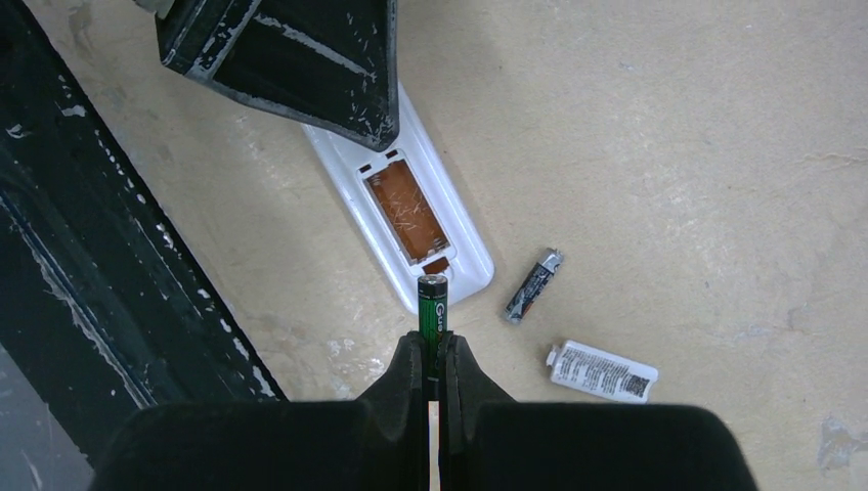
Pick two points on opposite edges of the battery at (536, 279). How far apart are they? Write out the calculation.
Real size ~ 4.3 cm
Edges: (509, 321), (557, 250)
Size in the image = sqrt((557 - 509)**2 + (321 - 250)**2) = 86 px
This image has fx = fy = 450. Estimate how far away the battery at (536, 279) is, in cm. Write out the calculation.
Distance = focal length * real size / size in the image = 450 * 4.3 / 86 = 22.5 cm
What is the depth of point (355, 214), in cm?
20.9
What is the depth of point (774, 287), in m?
0.227
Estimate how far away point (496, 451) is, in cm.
3.2
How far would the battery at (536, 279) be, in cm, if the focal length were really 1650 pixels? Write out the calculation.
Distance = focal length * real size / size in the image = 1650 * 4.3 / 86 = 82.5 cm
